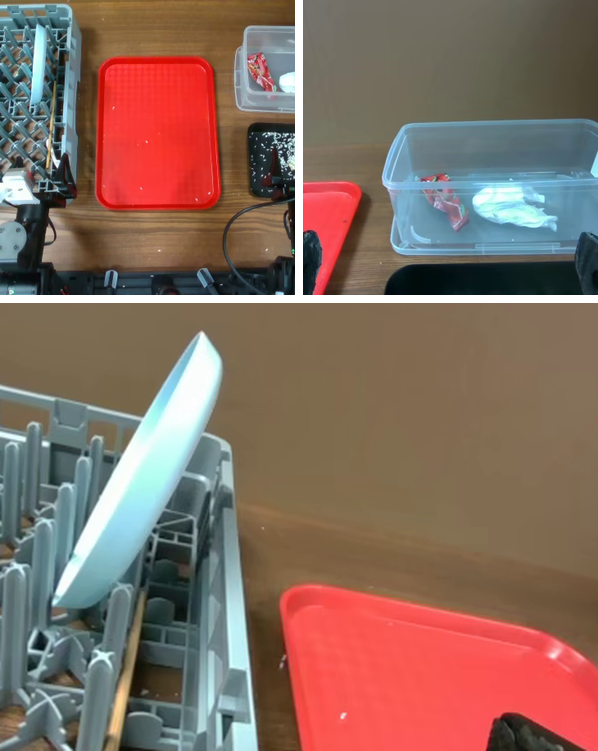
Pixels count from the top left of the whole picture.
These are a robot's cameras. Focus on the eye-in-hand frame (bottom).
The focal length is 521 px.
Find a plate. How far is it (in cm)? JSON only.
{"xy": [140, 473], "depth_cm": 23.4}
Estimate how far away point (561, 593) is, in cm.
62.2
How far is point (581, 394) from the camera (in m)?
0.57
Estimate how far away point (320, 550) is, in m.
0.56
